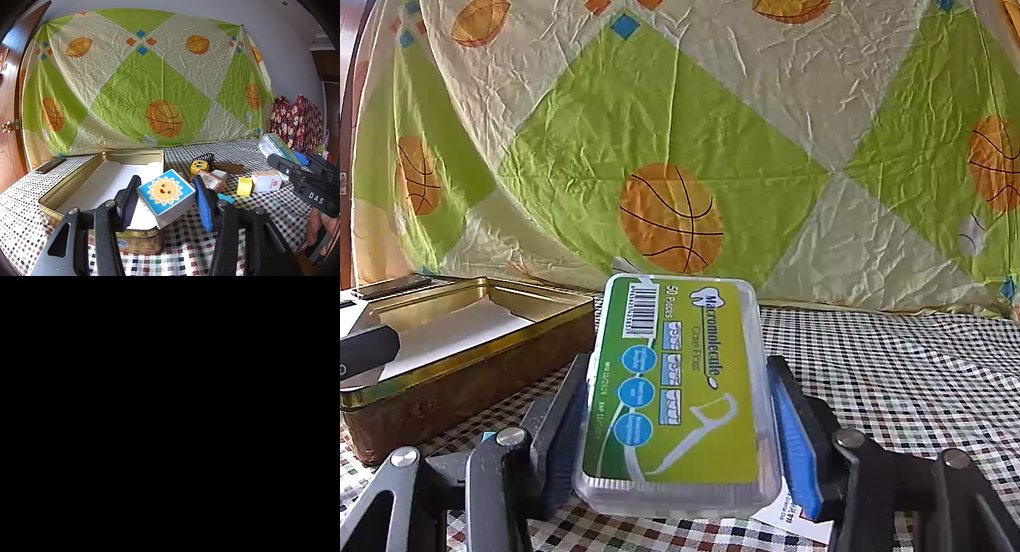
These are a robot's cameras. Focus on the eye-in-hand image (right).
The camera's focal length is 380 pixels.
How much is the distance from the tin seen at (452,371) to the floss pick box seen at (677,389)? A rough figure will do. -> The distance separating the tin seen at (452,371) and the floss pick box seen at (677,389) is roughly 201 millimetres.
Roughly how far is point (993,332) from the white card seen at (791,519) in the actual scene? A rough figure will do. -> Measured in 3D, the distance from point (993,332) to the white card seen at (791,519) is 457 millimetres.
Let me know the depth of the floss pick box seen at (677,389). A rough figure will do. -> The scene depth at the floss pick box seen at (677,389) is 96 millimetres.
Estimate the distance from the camera to the tin seen at (452,371). A rough figure will do. -> The tin seen at (452,371) has a depth from the camera of 220 millimetres.
Are the camera and point (773,395) more than 160 millimetres apart? Yes or no? -> No.
Point (990,356) and the white card seen at (791,519): which one is nearer to the camera? -> Point (990,356) and the white card seen at (791,519) differ in depth, and the closer of them is the white card seen at (791,519).
